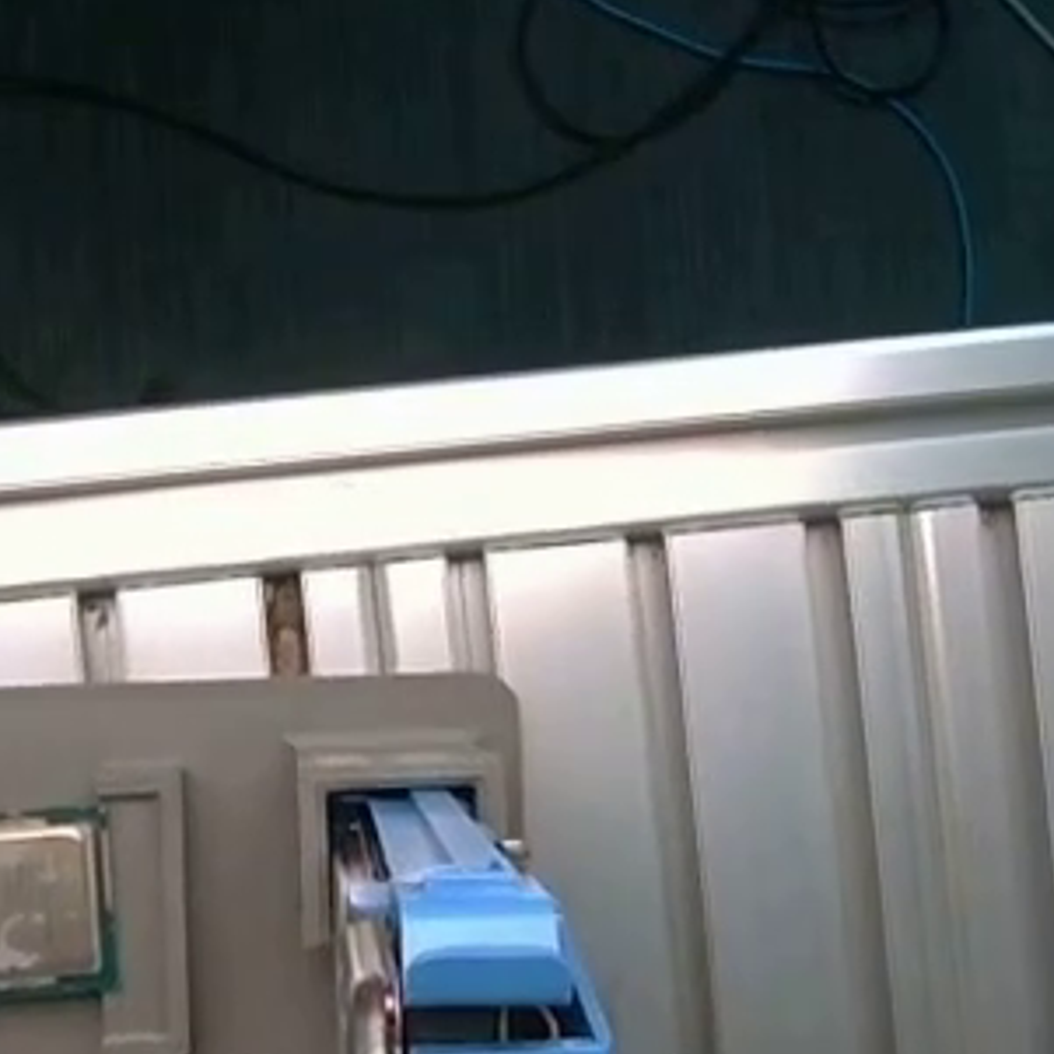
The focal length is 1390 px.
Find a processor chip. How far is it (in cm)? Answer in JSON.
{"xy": [15, 884], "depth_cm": 27.5}
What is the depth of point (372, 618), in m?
0.300
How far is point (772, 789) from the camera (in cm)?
30.2
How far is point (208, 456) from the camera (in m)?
0.299
